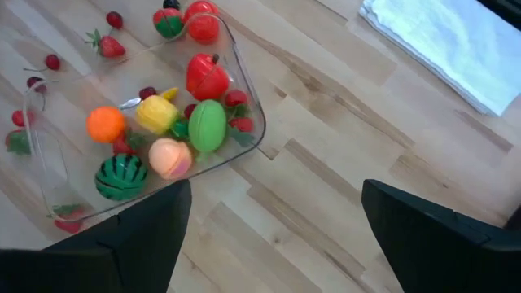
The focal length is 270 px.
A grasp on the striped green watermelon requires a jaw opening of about 6.1 cm.
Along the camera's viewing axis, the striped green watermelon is 32.7 cm out.
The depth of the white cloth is 36.3 cm.
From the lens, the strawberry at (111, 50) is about 39.3 cm away.
